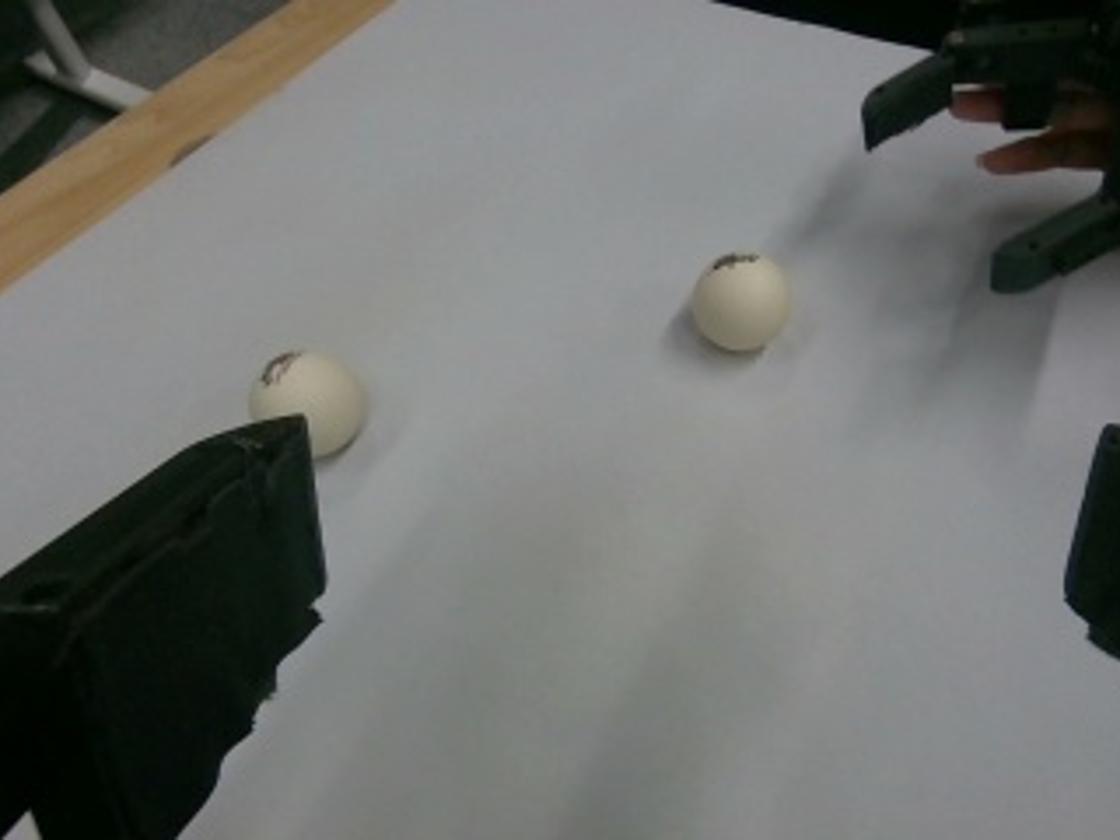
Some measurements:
The distance separating the white ping-pong ball at x=306, y=386 and the white table tennis ball at x=740, y=306 is roughly 16.4 cm.
The distance between the lens and the white table tennis ball at x=740, y=306 is 29.8 cm.
A gripper closing on the white table tennis ball at x=740, y=306 needs an opening of about 3.9 cm.
